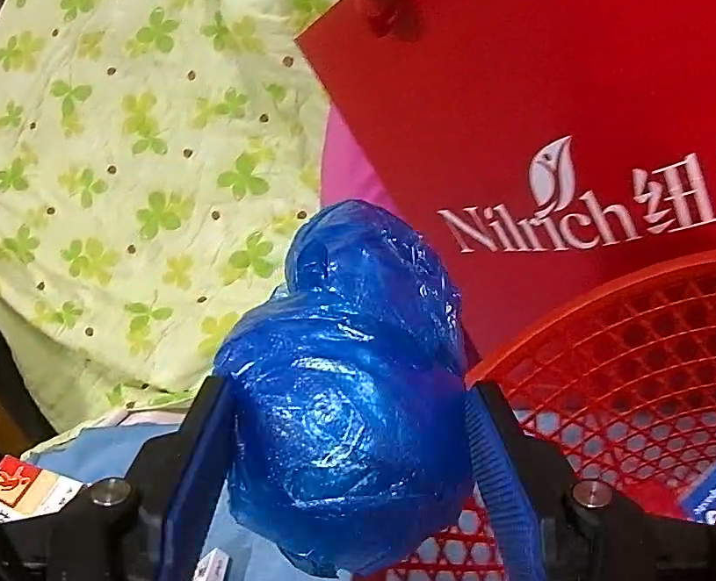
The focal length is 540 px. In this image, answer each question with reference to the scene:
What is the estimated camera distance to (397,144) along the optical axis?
12.42 inches

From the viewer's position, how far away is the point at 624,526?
6.7 centimetres

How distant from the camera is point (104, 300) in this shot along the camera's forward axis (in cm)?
105.1

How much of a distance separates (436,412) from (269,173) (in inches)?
39.46

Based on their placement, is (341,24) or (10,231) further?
(10,231)

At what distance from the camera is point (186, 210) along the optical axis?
42.68 inches

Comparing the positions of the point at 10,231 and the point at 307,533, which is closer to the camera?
the point at 307,533

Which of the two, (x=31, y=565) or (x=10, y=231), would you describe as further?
(x=10, y=231)

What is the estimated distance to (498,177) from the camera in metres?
0.27

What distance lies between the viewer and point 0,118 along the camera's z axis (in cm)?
104.0

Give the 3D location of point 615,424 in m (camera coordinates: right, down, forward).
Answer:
(0.136, 0.073, 0.259)

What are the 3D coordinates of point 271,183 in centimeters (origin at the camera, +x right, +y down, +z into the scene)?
(-17.5, -21.4, 106.5)

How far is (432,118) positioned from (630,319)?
14.5cm

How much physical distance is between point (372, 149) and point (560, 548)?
0.988ft

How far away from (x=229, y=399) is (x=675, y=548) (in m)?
0.09

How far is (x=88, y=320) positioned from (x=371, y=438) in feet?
3.50

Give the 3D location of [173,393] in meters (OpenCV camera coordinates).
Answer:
(-0.329, 0.190, 0.922)

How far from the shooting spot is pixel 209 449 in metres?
0.10

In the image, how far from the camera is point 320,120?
881 mm

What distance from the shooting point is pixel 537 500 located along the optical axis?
7.7cm

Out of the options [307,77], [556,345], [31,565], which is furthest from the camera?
[307,77]

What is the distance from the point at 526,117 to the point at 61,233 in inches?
43.94

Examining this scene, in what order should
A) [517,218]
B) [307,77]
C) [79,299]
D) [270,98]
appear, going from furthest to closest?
[79,299] > [270,98] > [307,77] > [517,218]
